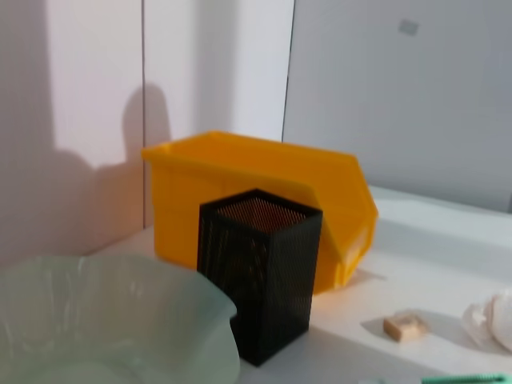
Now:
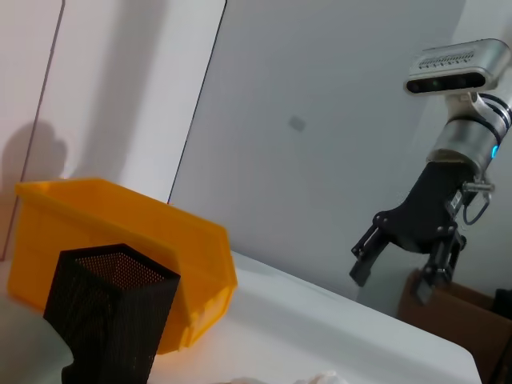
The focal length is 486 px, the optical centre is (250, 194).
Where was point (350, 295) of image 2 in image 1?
[499, 207]
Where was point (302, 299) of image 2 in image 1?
[449, 219]
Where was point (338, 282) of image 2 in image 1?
[485, 195]
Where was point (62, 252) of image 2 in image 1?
[201, 205]
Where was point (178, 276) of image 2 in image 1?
[320, 211]
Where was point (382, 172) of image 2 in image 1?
out of view
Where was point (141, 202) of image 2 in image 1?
[260, 145]
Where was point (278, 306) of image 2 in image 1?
[424, 229]
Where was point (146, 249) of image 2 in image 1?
[280, 189]
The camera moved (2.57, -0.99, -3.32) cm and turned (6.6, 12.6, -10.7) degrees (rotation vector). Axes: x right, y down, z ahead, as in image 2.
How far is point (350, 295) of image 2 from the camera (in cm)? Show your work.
Match in image 1: (499, 207)
Lens distortion: small
Without the rotation = (499, 207) rotated by (-6.6, -12.6, 10.7) degrees = (368, 294)
Shift in x = 368 − 350 = 18 px
Pixels from centre = 368 − 250 = 118 px
Depth = (focal length × move right − pixels from centre × move ahead) ÷ shift = (486 × 2.57 − 118 × (-3.32)) ÷ 18 = (1249.02 − (-391.76)) ÷ 18 = 1640.78 ÷ 18 = 91.2 cm
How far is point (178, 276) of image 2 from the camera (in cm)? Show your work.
Match in image 1: (320, 211)
Lens distortion: small
Without the rotation = (320, 211) rotated by (-6.6, -12.6, 10.7) degrees = (204, 270)
Shift in x = 204 − 178 = 26 px
Pixels from centre = 204 − 250 = -46 px
Depth = (focal length × move right − pixels from centre × move ahead) ÷ shift = (486 × 2.57 − (-46) × (-3.32)) ÷ 26 = (1249.02 − 152.72) ÷ 26 = 1096.3 ÷ 26 = 42.2 cm
